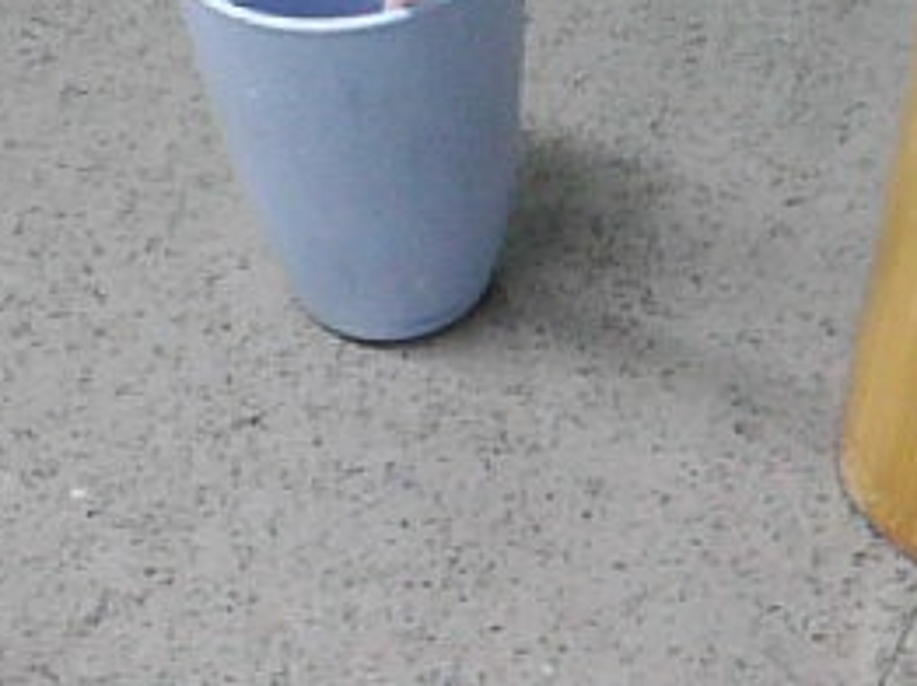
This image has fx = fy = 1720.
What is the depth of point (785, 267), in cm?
44.8
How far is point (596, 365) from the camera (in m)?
0.433
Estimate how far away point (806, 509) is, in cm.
40.2
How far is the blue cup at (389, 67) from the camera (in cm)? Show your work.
Physical size ~ 6.9 cm
Endpoints: (222, 122), (522, 25)
Size in pixels = sqrt((522 - 222)**2 + (122 - 25)**2) = 315 px
Depth = focal length * physical size / size in pixels = 1720 * 6.9 / 315 = 37.7 cm
